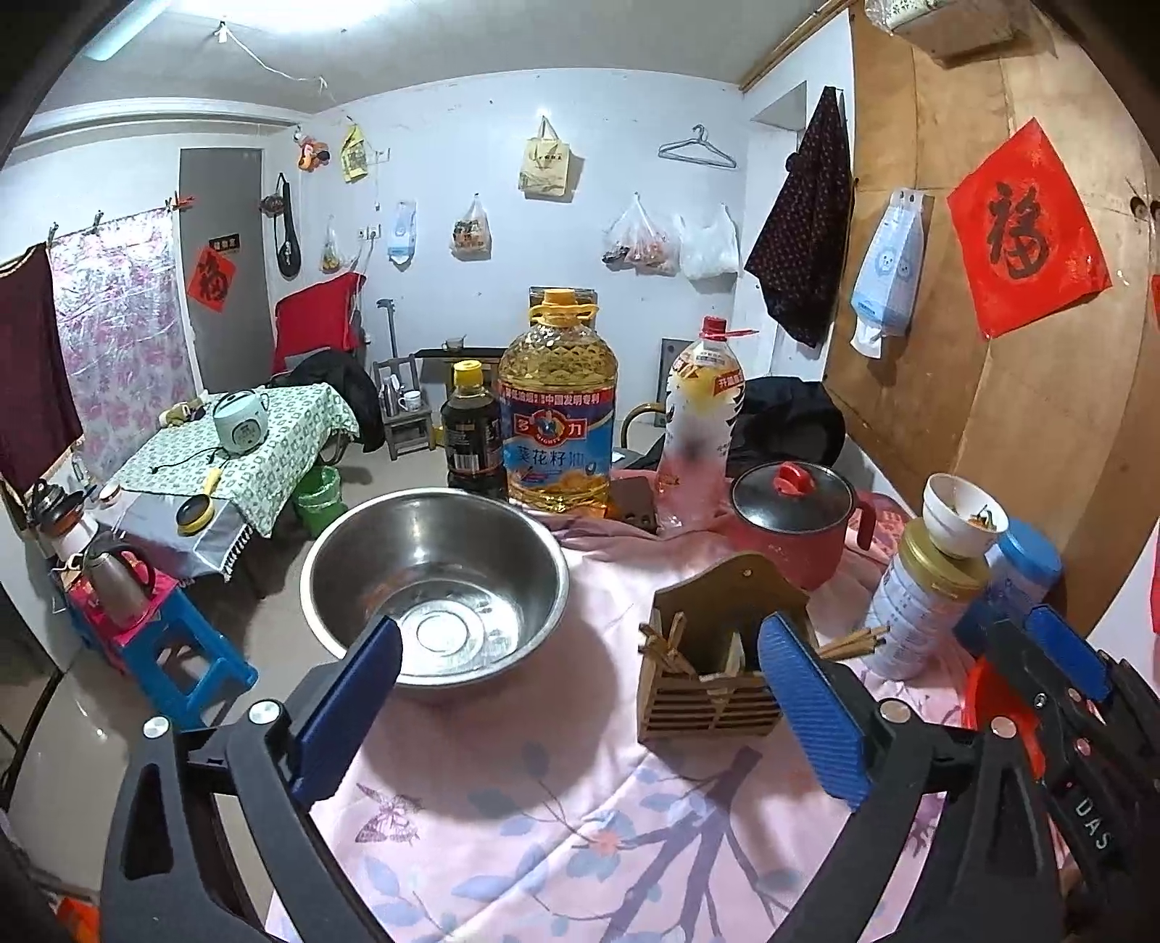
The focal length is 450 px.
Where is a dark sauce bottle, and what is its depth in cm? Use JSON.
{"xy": [473, 440], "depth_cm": 51.4}
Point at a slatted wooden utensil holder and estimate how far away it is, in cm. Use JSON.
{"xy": [723, 603], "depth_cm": 36.0}
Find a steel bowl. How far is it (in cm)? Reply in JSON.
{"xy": [469, 577], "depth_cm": 54.5}
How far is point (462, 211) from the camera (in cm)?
210.6
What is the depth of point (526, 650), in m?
0.364
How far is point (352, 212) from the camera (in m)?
2.079
